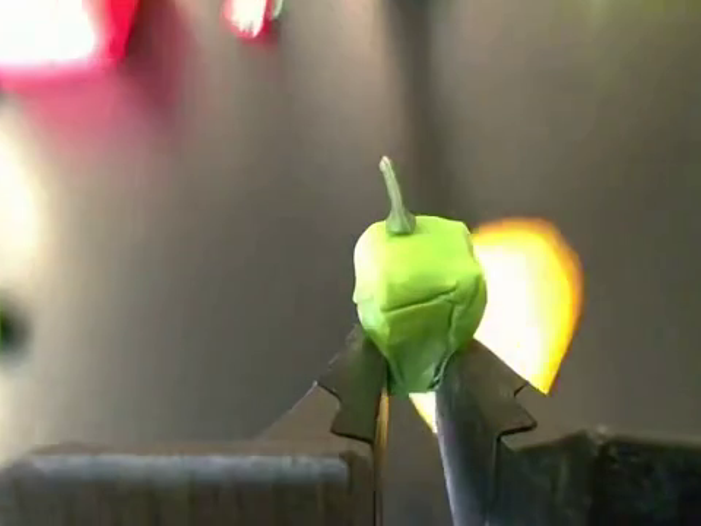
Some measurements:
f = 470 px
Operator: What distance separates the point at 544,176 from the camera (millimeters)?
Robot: about 241 millimeters
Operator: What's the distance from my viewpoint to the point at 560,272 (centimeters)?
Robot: about 21.2 centimeters
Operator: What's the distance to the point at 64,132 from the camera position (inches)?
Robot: about 13.5 inches
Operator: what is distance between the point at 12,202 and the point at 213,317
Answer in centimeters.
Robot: about 18.4 centimeters
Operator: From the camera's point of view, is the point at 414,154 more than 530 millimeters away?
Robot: no
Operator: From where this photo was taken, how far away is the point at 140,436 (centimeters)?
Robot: about 21.1 centimeters
